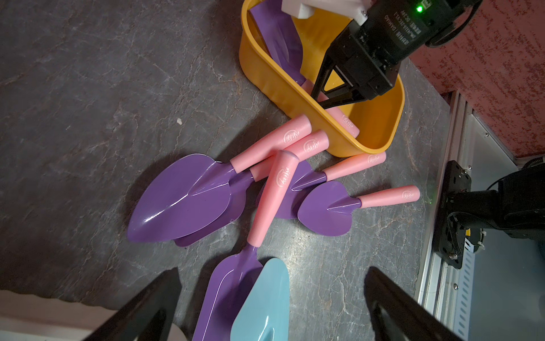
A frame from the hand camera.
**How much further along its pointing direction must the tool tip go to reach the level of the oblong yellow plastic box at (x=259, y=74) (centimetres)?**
Roughly 20.1 centimetres ahead of the tips.

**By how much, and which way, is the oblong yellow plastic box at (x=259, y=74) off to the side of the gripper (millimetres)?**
It's 13 millimetres left.

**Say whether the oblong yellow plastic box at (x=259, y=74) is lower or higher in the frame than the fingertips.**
In the frame, the oblong yellow plastic box at (x=259, y=74) appears higher than the fingertips.

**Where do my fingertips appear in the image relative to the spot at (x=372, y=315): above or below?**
In the image, the fingertips are above the spot at (x=372, y=315).

